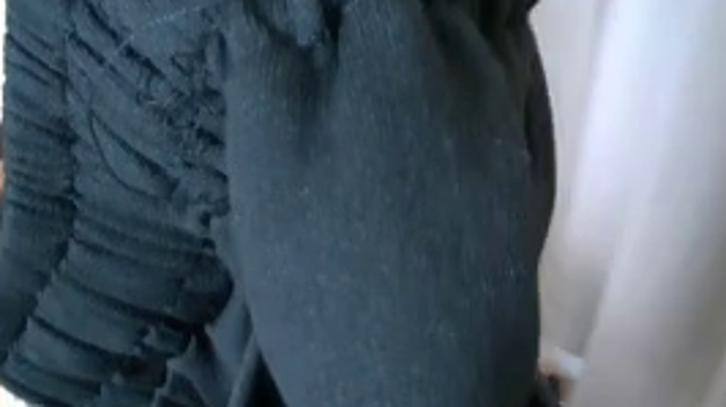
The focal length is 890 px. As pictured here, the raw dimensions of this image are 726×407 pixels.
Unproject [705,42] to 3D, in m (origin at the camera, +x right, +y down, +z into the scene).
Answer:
(0.333, -0.155, 0.903)

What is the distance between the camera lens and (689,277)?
1073 millimetres

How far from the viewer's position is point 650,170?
1.030 metres

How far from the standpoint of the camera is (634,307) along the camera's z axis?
1160 mm

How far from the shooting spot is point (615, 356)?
124.9 cm

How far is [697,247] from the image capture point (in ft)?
3.395

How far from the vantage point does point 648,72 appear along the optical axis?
3.414ft

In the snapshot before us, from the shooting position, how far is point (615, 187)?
1180mm

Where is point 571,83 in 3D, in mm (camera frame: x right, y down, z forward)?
(268, -152, 1184)

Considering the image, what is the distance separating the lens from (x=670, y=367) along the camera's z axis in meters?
1.188

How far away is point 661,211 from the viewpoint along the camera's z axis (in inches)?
41.04
